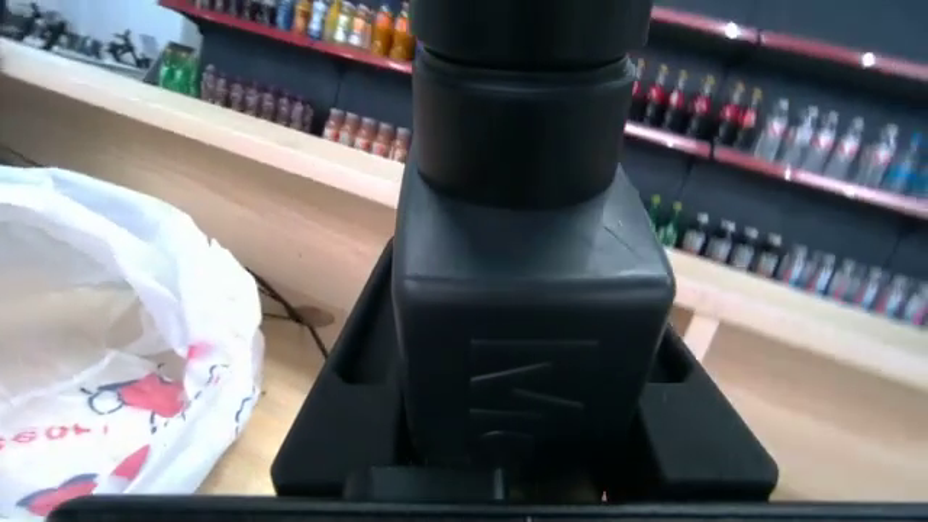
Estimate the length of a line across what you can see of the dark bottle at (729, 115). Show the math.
Physical size ≈ 20.9 cm
Edges: (726, 144), (734, 87)
Apparent size = √((734 − 726)² + (144 − 87)²) = 58 px
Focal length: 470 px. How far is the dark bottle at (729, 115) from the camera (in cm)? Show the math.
Distance from the camera = focal length × physical size ÷ apparent size = 470 × 20.9 ÷ 58 = 169.4 cm
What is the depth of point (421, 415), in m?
0.068
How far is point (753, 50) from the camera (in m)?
1.564
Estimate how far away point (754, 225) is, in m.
1.693
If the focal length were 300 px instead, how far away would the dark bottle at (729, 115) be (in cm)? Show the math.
Distance from the camera = focal length × physical size ÷ apparent size = 300 × 20.9 ÷ 58 = 108.1 cm
